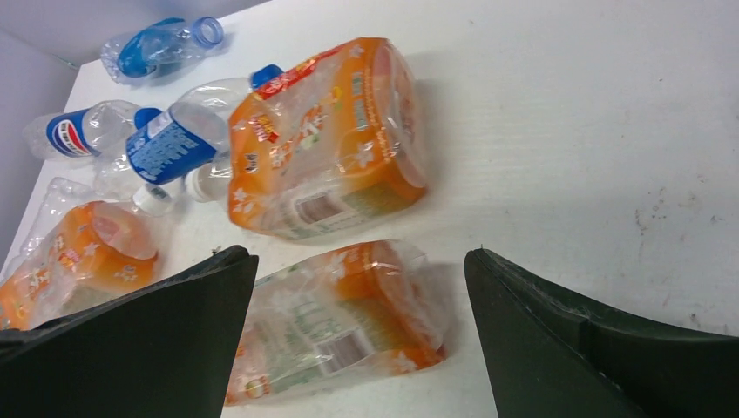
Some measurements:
- From the wrist camera's view, which side of the white cap at (152,196) faces away from the gripper: left or right?
[A] right [B] left
- B
- If someone wants to set a spoon beside the white cap at (152,196) on the side opposite the gripper, which side, right or left, in the camera's view should they use?
[A] left [B] right
- A
